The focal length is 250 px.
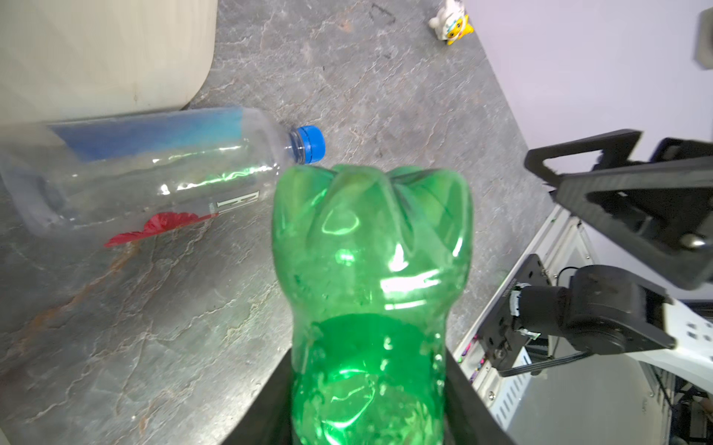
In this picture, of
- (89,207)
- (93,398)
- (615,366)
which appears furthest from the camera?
(615,366)

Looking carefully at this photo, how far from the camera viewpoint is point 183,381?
7.19 inches

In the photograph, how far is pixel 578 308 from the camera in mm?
285

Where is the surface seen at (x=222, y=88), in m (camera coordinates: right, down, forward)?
(-0.130, -0.114, 0.234)

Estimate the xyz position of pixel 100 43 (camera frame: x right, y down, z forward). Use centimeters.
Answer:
(-12.4, -7.8, 11.9)

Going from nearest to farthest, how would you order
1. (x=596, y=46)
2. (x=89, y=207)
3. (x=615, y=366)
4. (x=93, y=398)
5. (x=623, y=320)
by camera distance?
(x=89, y=207) → (x=93, y=398) → (x=623, y=320) → (x=596, y=46) → (x=615, y=366)

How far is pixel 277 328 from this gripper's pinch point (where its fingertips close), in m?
0.150

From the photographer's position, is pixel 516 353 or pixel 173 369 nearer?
pixel 173 369

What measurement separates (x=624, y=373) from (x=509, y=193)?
0.468m

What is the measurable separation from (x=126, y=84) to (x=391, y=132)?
10.03 inches

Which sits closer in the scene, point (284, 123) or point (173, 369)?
point (173, 369)

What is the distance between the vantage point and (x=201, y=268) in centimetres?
20.1

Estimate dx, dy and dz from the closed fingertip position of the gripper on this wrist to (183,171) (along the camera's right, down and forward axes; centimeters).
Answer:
(-10.9, -7.8, 6.0)

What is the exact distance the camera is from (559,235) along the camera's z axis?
0.500m

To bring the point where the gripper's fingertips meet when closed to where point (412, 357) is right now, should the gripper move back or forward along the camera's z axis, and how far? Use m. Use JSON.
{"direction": "back", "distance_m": 0.030}

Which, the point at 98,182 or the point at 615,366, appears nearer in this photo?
the point at 98,182

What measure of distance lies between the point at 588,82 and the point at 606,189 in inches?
16.18

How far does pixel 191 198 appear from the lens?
0.518 feet

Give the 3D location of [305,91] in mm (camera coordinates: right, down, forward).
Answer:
(-61, -132, 276)

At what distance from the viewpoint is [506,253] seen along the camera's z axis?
1.316ft

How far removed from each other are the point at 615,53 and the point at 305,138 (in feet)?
1.633

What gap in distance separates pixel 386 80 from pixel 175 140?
10.72 inches

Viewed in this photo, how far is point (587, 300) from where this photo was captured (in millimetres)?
283

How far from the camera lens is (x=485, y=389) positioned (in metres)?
0.325

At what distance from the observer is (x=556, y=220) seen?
505 mm

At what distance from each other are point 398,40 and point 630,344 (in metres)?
0.445

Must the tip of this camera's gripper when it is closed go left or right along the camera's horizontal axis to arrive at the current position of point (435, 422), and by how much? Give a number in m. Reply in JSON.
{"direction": "right", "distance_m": 0.020}
